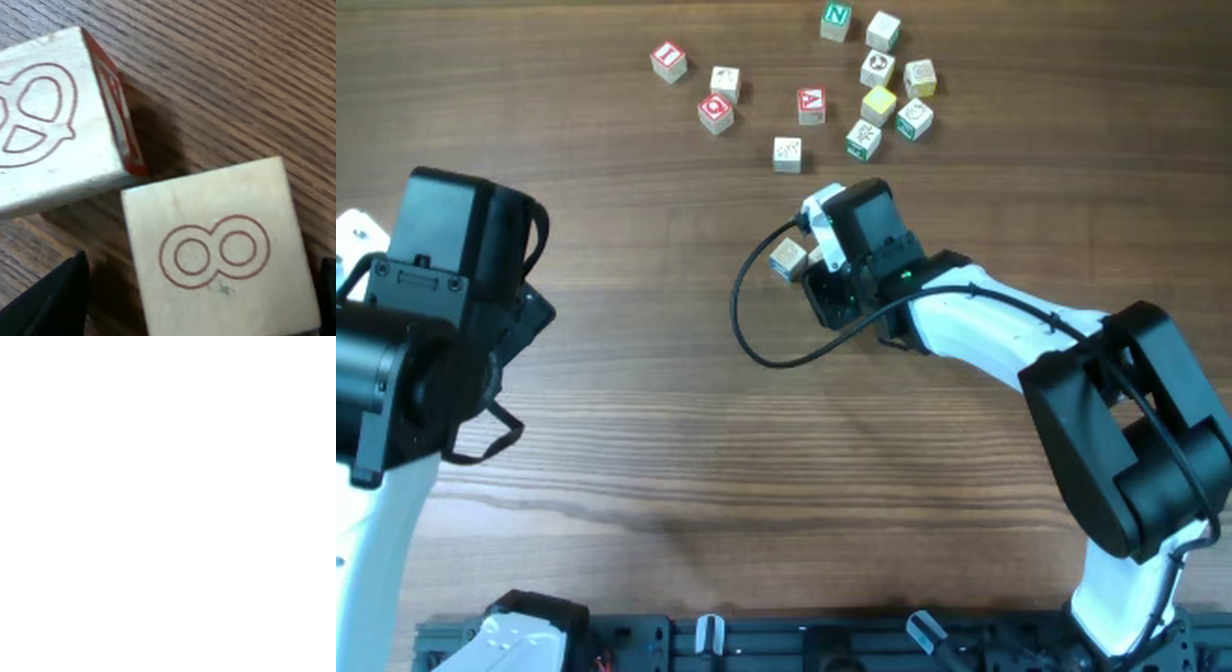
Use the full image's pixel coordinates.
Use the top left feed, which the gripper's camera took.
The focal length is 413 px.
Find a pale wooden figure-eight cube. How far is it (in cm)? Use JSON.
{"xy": [218, 261], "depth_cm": 7.1}
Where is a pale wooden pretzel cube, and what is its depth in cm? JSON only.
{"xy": [31, 141], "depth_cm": 7.4}
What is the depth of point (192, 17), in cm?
10.8
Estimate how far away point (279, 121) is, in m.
0.104
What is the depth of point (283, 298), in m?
0.070
